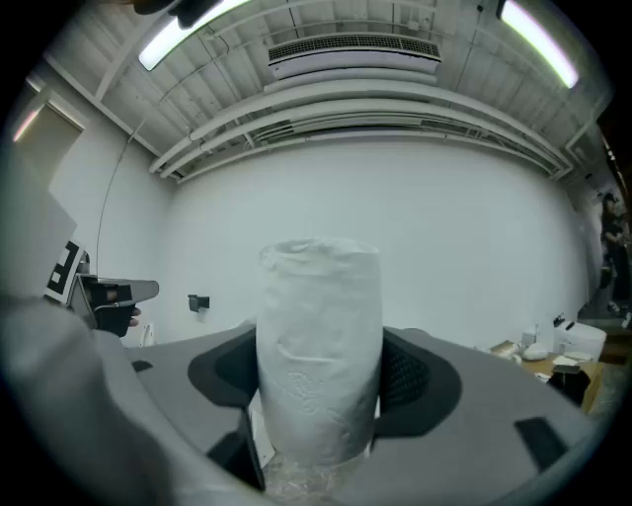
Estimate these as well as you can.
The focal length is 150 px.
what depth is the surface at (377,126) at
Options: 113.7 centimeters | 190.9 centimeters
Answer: 113.7 centimeters
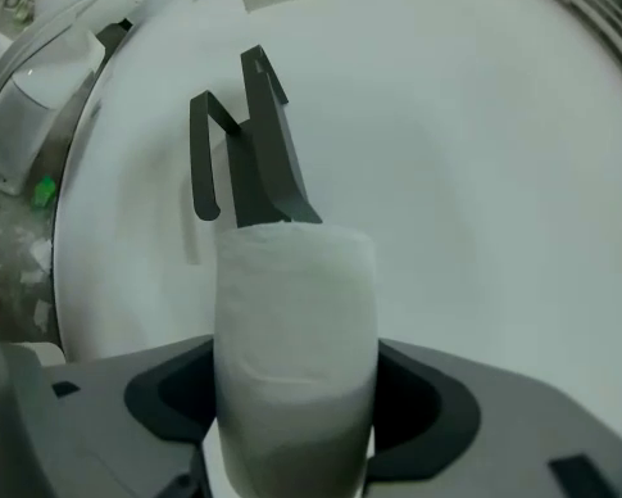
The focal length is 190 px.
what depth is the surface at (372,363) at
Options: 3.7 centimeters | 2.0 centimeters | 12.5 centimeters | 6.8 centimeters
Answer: 6.8 centimeters
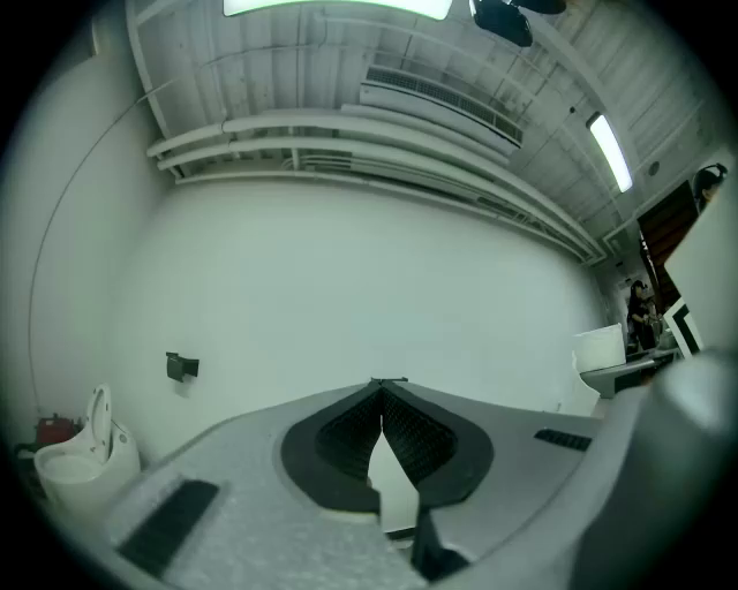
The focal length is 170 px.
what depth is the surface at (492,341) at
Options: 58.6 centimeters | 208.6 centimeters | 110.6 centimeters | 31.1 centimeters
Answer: 110.6 centimeters
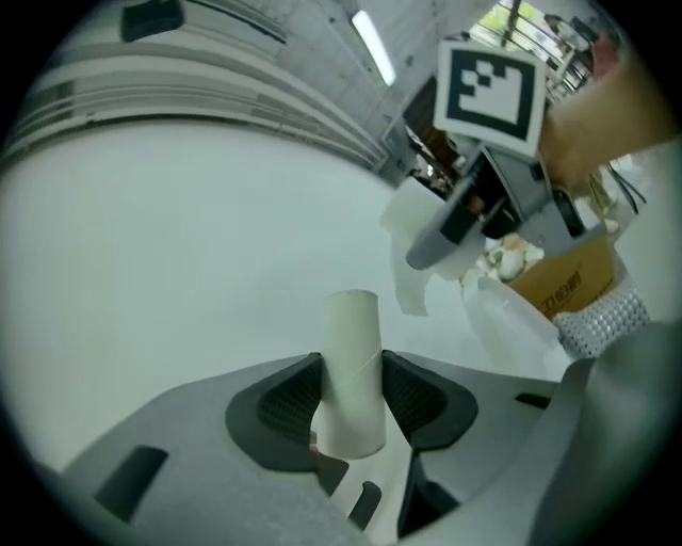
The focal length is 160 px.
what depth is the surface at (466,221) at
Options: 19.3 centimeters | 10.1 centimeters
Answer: 10.1 centimeters
